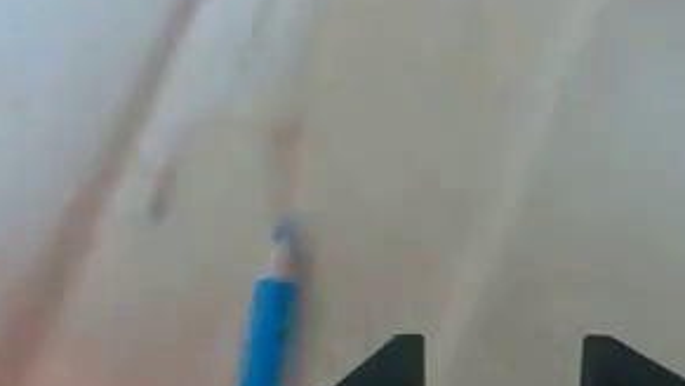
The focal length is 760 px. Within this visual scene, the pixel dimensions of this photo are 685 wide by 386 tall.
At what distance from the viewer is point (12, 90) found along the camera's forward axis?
0.197 m

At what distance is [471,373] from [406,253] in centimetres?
3.1

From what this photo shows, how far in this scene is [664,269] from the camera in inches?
6.43

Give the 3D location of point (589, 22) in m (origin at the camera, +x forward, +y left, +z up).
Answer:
(0.177, -0.058, 0.040)

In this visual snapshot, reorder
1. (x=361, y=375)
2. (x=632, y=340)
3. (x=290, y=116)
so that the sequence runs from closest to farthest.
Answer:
(x=361, y=375) < (x=632, y=340) < (x=290, y=116)

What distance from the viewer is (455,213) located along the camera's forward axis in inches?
6.84

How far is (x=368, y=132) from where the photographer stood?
0.592ft

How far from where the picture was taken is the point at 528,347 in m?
0.165

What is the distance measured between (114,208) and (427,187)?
0.242 ft

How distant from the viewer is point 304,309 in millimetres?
176

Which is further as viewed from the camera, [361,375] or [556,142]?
[556,142]

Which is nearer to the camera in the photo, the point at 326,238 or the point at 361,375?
the point at 361,375

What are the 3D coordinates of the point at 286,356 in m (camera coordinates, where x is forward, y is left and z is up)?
(0.174, 0.012, -0.037)

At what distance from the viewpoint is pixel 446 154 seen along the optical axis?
17.7 cm

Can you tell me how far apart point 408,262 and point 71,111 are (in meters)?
0.089

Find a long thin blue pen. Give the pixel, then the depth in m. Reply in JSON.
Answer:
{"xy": [260, 335], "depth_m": 0.174}

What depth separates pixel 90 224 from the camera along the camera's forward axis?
0.187 m

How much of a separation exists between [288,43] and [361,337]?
7.2 cm
